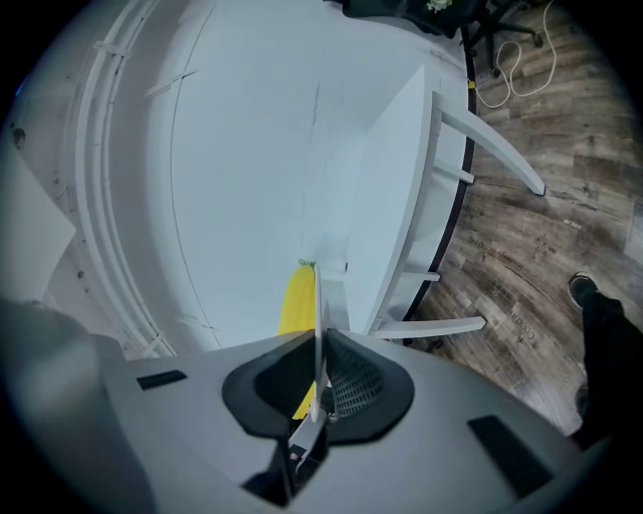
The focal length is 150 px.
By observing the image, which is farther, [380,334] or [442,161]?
[442,161]

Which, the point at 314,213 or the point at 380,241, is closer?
the point at 380,241

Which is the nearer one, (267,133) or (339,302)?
(267,133)

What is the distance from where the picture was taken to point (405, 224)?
1.043 feet

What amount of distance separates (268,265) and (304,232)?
396 mm

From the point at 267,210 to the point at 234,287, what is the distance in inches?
30.93

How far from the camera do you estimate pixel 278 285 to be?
1.21 m

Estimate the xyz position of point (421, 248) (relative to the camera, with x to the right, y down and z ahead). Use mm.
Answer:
(730, -56, 1008)

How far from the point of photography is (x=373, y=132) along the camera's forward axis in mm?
601

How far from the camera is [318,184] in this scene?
34.32 inches

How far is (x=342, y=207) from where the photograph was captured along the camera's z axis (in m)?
0.92

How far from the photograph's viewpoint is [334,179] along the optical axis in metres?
0.85

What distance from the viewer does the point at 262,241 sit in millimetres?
1047

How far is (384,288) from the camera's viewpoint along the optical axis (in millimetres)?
402

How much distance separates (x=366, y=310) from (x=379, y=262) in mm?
178

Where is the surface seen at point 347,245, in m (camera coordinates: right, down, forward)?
(0.168, -0.073, 1.031)

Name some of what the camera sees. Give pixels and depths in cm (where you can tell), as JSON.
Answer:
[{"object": "plate", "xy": [317, 300]}, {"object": "corn", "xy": [296, 307]}, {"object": "table", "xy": [387, 200], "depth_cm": 41.1}]

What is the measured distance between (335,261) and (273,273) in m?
0.49
